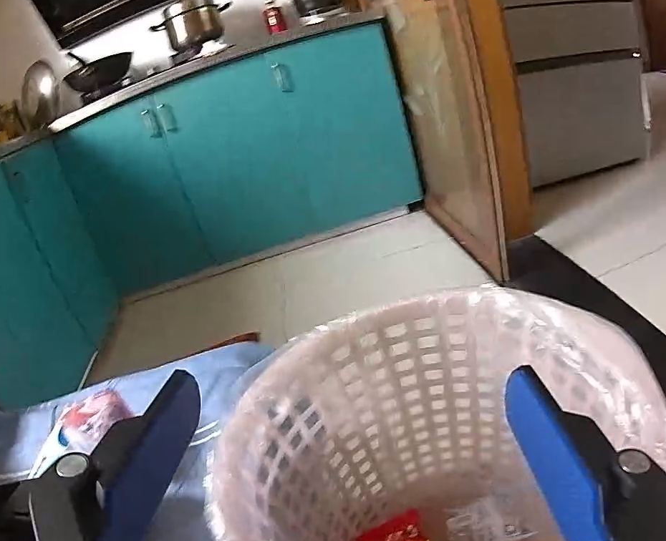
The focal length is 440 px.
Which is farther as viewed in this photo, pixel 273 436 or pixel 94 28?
pixel 94 28

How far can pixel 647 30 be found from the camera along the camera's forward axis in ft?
8.938

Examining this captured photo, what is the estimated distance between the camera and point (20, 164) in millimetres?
1107

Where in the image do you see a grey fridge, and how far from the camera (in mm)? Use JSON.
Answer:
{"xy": [563, 28], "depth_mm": 1257}

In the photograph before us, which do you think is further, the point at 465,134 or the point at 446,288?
the point at 446,288

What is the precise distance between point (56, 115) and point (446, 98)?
1.493 meters

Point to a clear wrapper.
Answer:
[480,521]

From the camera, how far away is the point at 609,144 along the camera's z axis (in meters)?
1.481

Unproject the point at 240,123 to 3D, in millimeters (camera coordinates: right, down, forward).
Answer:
(-322, -506, 1445)

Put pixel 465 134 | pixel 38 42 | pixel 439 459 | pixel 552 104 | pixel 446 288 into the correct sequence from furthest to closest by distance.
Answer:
pixel 38 42, pixel 552 104, pixel 446 288, pixel 465 134, pixel 439 459

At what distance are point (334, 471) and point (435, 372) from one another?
126mm

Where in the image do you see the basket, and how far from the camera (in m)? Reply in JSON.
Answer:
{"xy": [434, 364], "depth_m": 0.372}

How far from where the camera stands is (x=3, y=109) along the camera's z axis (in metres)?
1.450

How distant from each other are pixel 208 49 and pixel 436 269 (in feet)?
3.476

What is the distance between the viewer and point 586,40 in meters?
1.281

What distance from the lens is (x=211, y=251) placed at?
1.634m

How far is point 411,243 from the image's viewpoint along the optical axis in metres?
1.495

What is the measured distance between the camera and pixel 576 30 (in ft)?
4.137

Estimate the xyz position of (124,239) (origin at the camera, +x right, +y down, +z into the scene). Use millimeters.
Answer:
(-798, -113, 1549)

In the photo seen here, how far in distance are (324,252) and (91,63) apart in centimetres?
117.0
